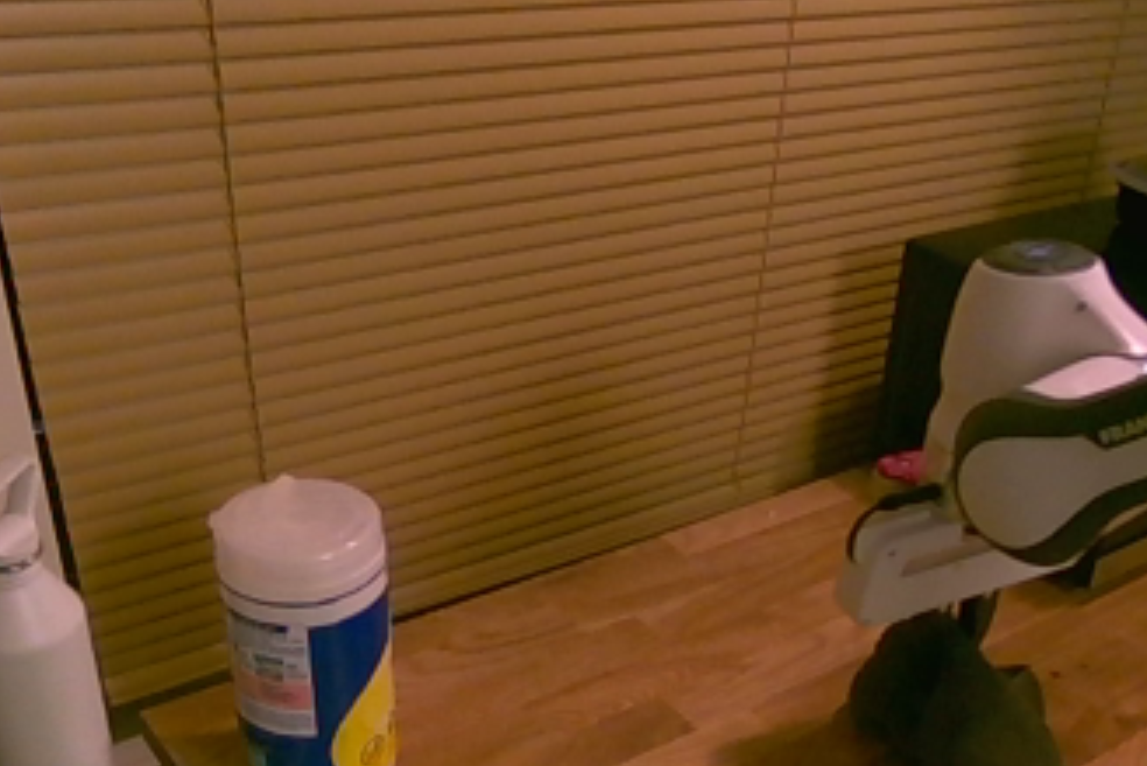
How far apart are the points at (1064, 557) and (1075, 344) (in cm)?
13.9
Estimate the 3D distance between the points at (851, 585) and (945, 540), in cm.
6.8
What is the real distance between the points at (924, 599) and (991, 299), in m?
0.219
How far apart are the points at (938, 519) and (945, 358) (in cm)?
10.9
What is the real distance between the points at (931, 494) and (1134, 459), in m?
0.217
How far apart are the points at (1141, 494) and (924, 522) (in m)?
0.217
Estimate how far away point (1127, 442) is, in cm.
69.6
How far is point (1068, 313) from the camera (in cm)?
80.2
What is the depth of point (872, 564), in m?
0.900
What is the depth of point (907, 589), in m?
0.928
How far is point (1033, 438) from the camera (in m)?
0.730
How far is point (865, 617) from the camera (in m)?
0.925
